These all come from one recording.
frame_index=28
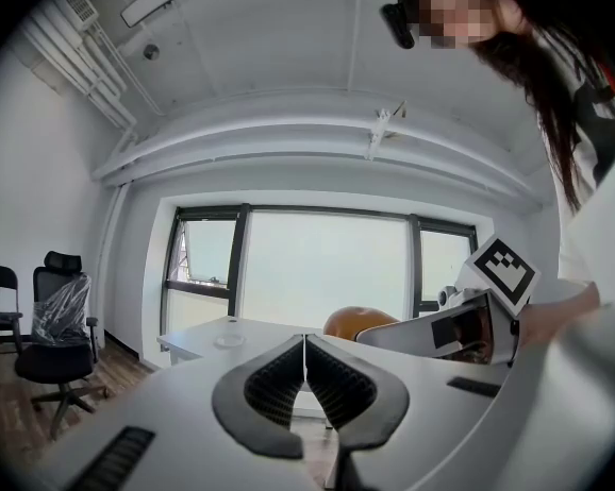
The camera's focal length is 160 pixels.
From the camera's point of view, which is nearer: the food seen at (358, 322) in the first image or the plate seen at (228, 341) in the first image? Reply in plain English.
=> It looks like the food is nearer.
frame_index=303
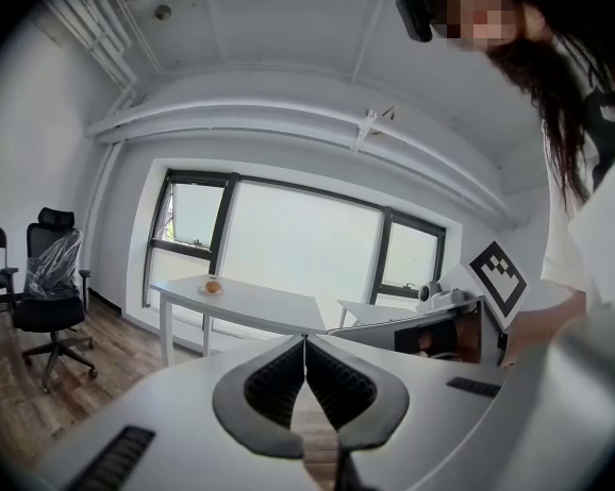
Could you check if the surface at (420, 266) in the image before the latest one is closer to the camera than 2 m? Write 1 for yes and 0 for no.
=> 1
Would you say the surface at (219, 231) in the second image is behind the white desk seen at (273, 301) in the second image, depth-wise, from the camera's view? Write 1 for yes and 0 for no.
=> 1
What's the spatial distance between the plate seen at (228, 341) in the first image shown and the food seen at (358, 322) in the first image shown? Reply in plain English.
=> They're about 0.71 m apart.
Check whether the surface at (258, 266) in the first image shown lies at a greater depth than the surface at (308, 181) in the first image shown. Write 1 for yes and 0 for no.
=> 1
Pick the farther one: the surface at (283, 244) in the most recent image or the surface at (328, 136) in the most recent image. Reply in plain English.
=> I'd go with the surface at (283, 244) in the most recent image.
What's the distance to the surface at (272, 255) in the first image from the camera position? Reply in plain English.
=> Estimated at 1.49 m.
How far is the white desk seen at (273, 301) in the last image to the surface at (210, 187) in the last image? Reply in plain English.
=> About 1.54 m.
